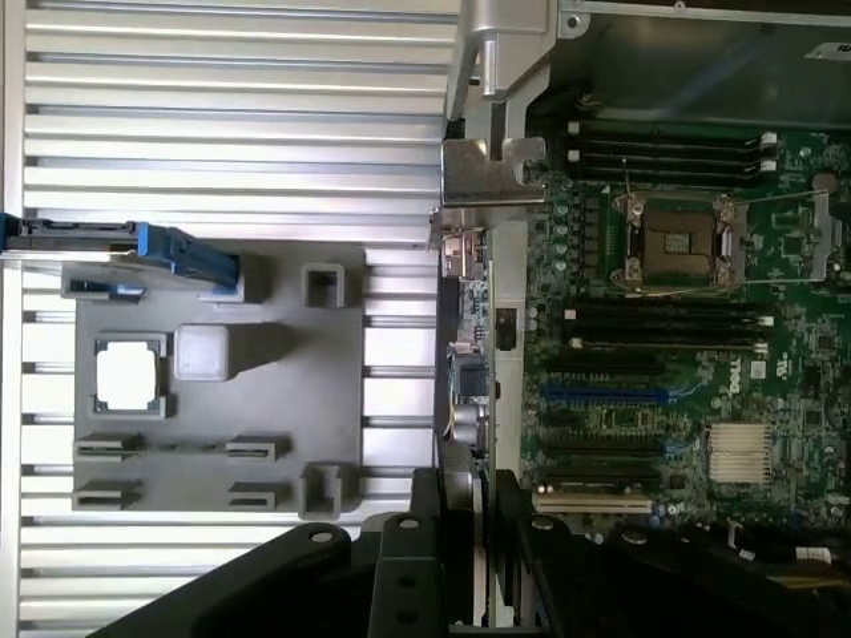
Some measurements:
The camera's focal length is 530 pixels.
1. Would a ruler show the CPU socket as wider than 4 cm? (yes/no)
yes
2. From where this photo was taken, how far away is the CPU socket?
39.3 cm
